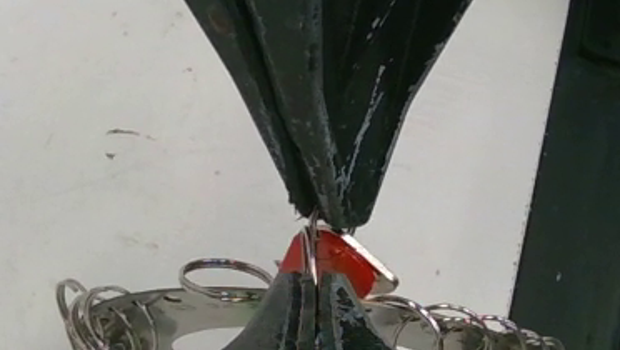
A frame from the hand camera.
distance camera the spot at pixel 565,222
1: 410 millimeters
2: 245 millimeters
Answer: 1: 410 millimeters
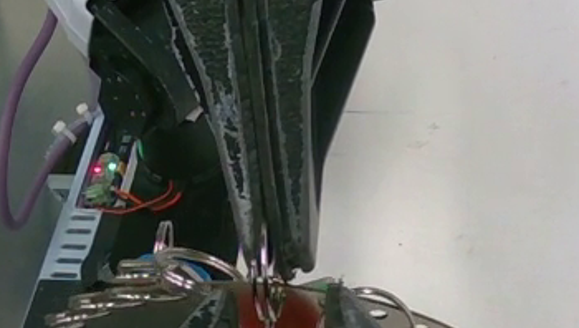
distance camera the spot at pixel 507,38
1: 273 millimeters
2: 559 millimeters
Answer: 2: 559 millimeters
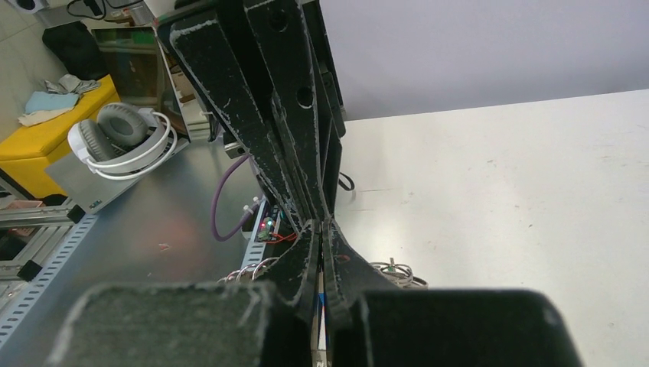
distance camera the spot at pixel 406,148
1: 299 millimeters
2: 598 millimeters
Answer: 2: 598 millimeters
